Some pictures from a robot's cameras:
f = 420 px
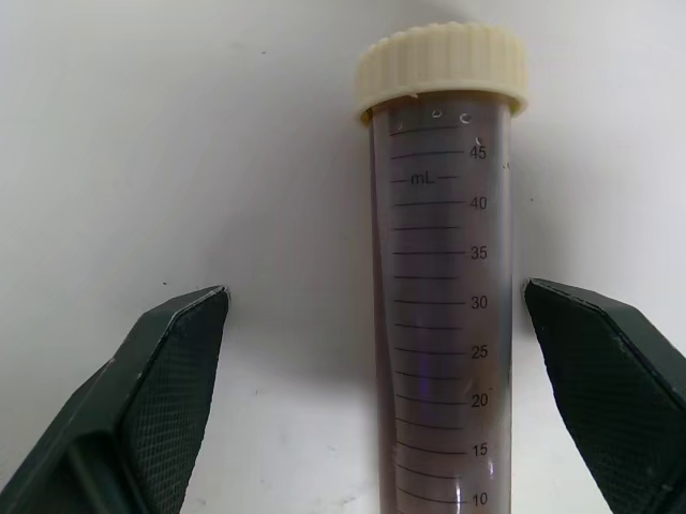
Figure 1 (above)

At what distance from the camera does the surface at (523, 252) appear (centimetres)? 10.0 centimeters.
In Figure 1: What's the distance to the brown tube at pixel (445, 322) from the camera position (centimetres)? 8.0 centimeters.
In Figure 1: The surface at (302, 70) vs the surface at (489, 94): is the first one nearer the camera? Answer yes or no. No.
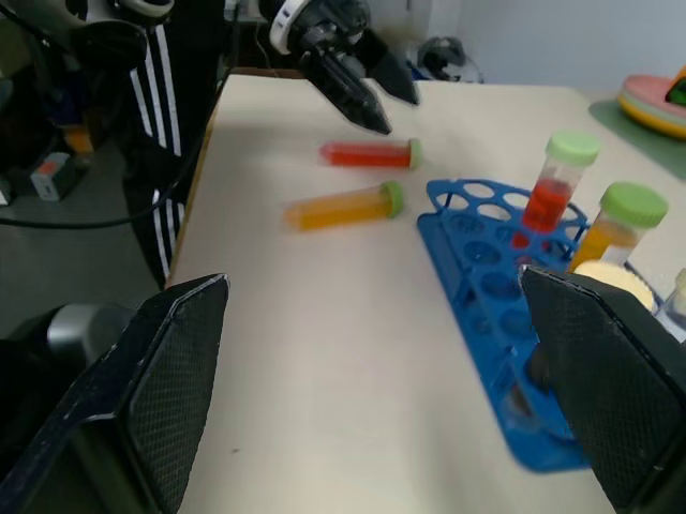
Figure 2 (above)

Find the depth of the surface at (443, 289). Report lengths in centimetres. 34.7 centimeters.
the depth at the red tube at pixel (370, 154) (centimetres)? 46.5 centimeters.
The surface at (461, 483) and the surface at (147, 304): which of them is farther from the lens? The surface at (461, 483).
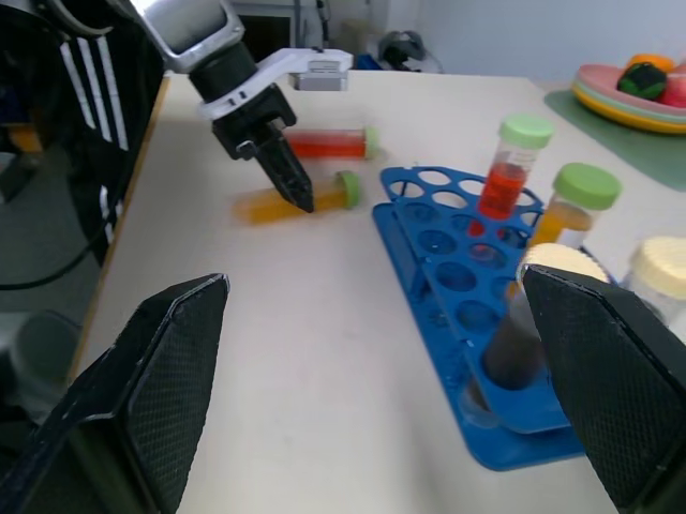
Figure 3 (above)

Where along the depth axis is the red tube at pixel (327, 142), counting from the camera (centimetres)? 44.4 centimeters.
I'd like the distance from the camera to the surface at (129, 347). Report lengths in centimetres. 6.6 centimeters.
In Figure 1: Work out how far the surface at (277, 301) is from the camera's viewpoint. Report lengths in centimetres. 10.2 centimeters.
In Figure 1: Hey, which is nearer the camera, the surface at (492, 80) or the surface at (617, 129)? The surface at (492, 80).
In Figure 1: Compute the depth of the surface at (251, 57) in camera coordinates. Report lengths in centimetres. 10.1 centimeters.
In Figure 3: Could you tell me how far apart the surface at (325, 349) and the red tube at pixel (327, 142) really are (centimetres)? 24.6 centimeters.
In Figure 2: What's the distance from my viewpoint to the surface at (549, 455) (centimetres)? 24.0 centimeters.
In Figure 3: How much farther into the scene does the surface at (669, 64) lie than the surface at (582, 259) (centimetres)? 45.4 centimeters.
